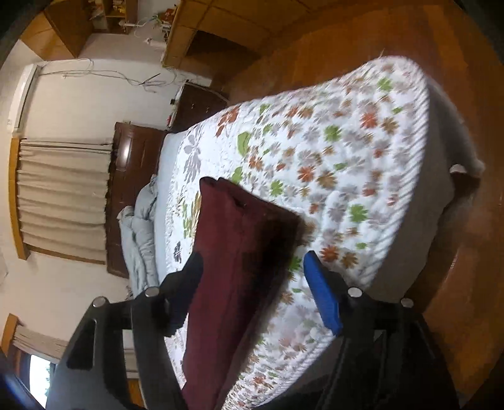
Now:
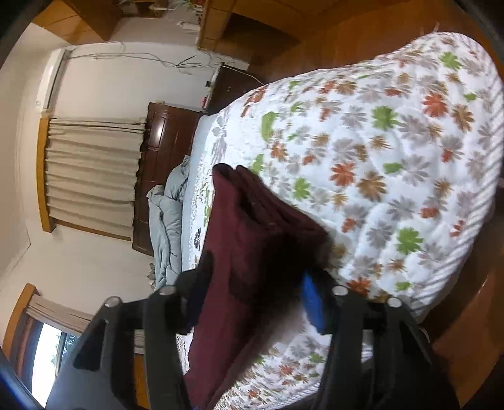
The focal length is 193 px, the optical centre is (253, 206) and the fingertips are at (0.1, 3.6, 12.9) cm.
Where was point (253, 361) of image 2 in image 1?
[254, 344]
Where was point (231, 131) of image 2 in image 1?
[205, 149]
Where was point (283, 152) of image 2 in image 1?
[260, 163]
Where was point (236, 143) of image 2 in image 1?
[214, 159]
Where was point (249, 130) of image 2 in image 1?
[226, 148]
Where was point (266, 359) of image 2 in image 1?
[266, 337]
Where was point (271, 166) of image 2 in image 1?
[250, 175]
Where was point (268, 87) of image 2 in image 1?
[239, 109]
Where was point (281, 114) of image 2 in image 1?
[255, 134]
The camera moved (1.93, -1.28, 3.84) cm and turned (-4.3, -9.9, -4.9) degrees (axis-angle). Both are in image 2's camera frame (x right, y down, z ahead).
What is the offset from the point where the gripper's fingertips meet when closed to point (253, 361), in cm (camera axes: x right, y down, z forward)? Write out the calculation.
Same point in image 1: (254, 344)
Lens distortion: too large to triangulate
Depth ~ 14.7 cm
Right of the camera ~ 0.0 cm
Down from the camera ~ 15.5 cm
Offset = (right, down, depth) - fingertips = (0.0, 15.5, 14.7) - (0.1, 3.6, 12.9) = (-0.1, 11.9, 1.8) cm
Would closing now pinch that exact spot? no
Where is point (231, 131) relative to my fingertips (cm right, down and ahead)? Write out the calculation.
Same point in image 1: (205, 149)
Lens distortion: small
Corrected for the turn = (205, 149) rotated by (4.3, 9.9, 4.9) degrees = (244, 132)
Shift in x = 244 - 231 = 13 px
Pixels from centre = 244 - 253 = -9 px
Depth = (focal length * move right - pixels from centre * move ahead) / shift = (193 * 1.93 - (-9) * 3.84) / 13 = (372.49 - (-34.56)) / 13 = 407.05 / 13 = 31.3 cm
Right of the camera ~ -3.8 cm
Down from the camera ~ -12.9 cm
Offset = (right, down, depth) - fingertips = (-3.8, -12.9, 31.3) - (0.1, 3.6, 12.9) = (-3.9, -16.5, 18.4) cm
Would closing now pinch that exact spot? no
